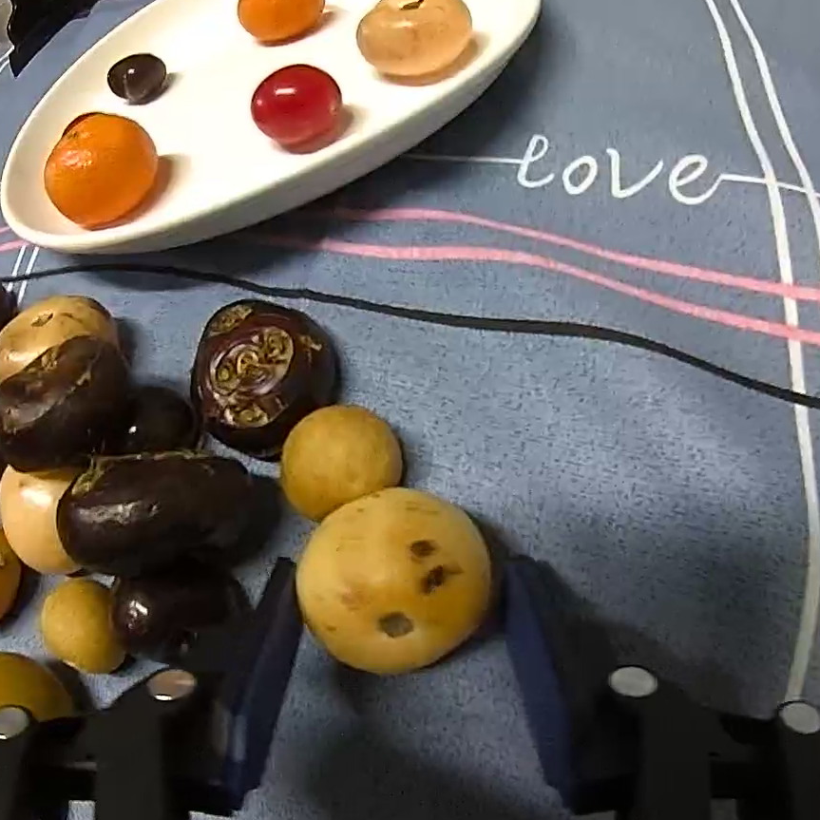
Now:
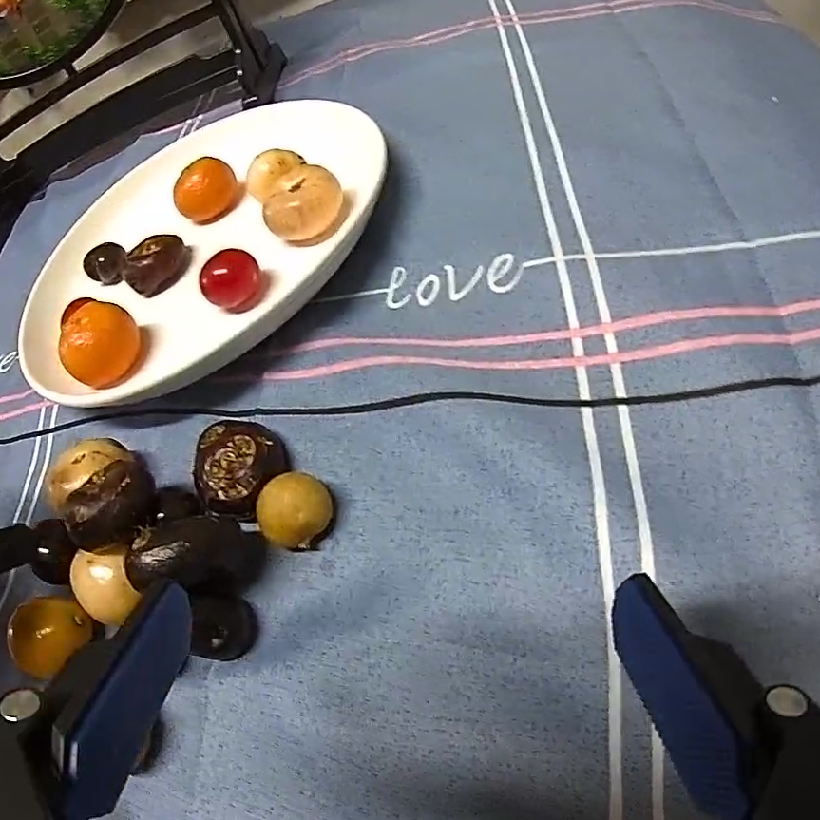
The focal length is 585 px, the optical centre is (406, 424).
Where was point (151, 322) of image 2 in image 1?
[178, 152]
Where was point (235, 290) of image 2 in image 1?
[300, 119]
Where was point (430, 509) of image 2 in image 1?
[559, 511]
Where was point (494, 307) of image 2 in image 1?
[677, 222]
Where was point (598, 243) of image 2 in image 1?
[818, 180]
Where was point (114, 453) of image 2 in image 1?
[89, 321]
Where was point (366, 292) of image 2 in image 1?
[488, 158]
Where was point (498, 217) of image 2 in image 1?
[684, 109]
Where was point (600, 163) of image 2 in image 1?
[812, 86]
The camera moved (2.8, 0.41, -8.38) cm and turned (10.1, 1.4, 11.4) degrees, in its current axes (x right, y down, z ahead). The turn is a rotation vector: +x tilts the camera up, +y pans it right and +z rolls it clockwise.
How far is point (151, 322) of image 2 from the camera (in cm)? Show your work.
Match in image 1: (178, 152)
Lens distortion: too large to triangulate
Depth: about 31.4 cm
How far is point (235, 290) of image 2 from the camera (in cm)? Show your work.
Match in image 1: (300, 119)
Lens distortion: too large to triangulate
Depth: about 27.7 cm
